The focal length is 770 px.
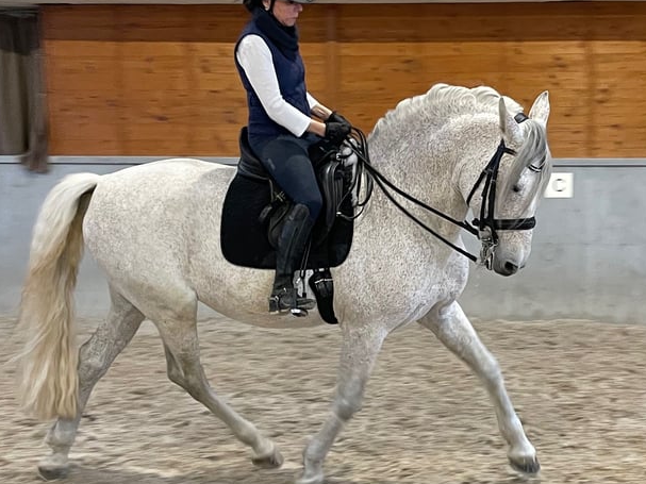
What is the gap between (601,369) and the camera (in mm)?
5094

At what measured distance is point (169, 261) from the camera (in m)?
3.40

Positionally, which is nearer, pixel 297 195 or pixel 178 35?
pixel 297 195

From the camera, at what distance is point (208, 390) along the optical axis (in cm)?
354

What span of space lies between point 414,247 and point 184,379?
125 centimetres

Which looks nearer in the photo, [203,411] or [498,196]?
[498,196]

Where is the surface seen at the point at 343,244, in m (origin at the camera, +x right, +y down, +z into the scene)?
(0.08, 0.01, 3.20)

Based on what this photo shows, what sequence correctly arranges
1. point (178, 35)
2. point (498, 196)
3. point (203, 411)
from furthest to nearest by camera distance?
point (178, 35)
point (203, 411)
point (498, 196)

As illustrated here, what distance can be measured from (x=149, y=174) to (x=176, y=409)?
60.2 inches

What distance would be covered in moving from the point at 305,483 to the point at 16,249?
4.23 m

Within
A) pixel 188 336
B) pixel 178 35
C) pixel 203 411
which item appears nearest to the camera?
pixel 188 336

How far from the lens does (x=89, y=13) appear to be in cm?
635

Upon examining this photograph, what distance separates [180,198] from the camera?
3.45 meters

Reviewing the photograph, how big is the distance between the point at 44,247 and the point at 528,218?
7.00 feet

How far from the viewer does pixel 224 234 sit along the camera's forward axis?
3.28 m

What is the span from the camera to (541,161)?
2923mm

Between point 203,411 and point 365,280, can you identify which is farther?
point 203,411

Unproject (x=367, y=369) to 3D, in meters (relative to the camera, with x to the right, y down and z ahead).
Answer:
(0.19, 0.53, 3.21)

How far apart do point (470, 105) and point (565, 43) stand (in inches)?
137

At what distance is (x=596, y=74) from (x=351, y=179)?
3777 mm

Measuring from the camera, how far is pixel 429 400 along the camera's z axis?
4511mm

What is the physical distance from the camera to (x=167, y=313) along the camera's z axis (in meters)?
3.43

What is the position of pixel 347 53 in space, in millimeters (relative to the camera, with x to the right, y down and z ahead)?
(202, -1555, 6302)
